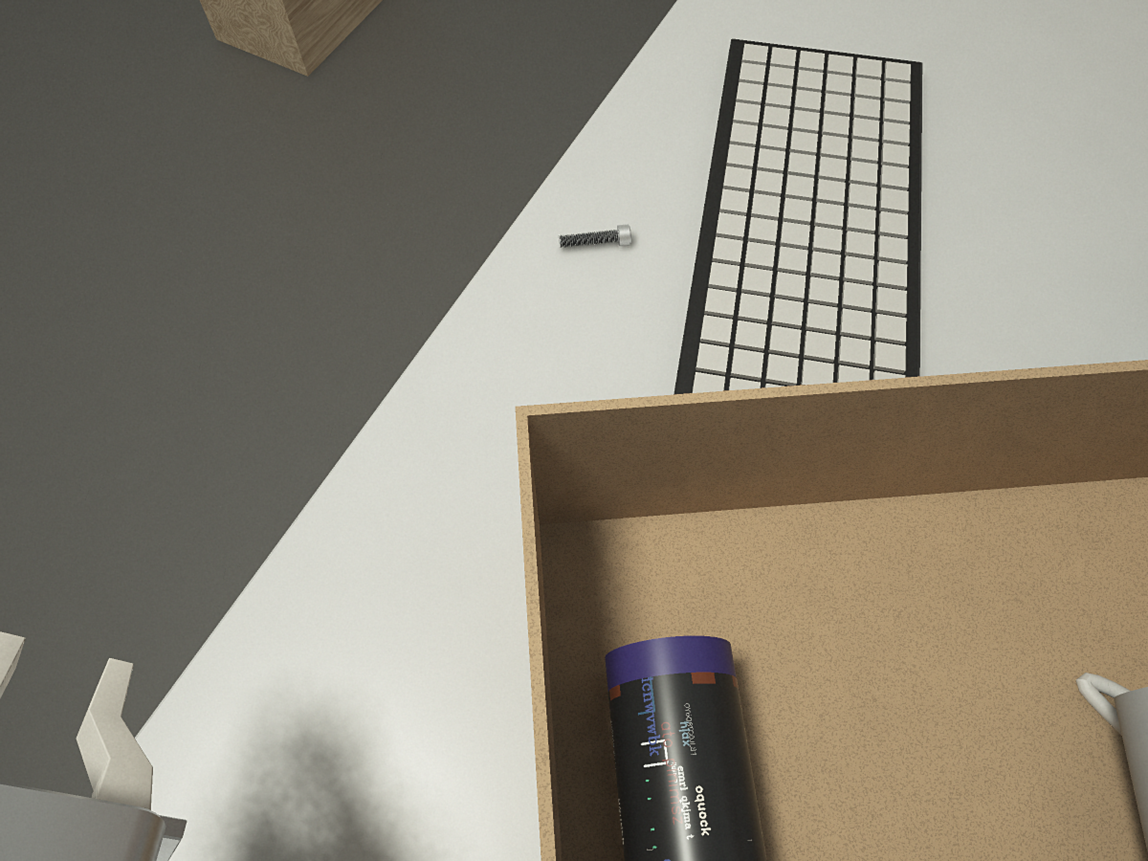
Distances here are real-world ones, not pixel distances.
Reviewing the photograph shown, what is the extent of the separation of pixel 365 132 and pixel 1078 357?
1.469 m

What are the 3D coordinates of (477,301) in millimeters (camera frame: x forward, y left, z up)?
(505, 57, 76)

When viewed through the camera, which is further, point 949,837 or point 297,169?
point 297,169

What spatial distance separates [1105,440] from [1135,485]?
0.067 metres

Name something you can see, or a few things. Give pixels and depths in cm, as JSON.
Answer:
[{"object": "keyboard", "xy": [808, 224], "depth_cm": 51.2}]

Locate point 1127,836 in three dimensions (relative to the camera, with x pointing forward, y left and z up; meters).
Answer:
(0.369, -0.239, -0.175)

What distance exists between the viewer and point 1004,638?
0.409 metres

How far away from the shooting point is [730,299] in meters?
0.484

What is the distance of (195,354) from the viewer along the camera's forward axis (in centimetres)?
143.0

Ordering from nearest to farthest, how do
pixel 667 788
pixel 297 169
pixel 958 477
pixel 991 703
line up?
1. pixel 667 788
2. pixel 991 703
3. pixel 958 477
4. pixel 297 169

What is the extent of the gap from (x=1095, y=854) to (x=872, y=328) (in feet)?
0.884

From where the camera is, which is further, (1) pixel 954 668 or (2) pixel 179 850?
(1) pixel 954 668

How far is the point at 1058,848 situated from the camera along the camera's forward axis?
36.7 cm

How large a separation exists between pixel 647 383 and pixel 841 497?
121 mm

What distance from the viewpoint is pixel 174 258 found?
1.523m

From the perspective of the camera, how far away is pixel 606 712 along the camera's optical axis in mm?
394

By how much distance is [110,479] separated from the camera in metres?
1.325

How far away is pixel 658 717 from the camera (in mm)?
341
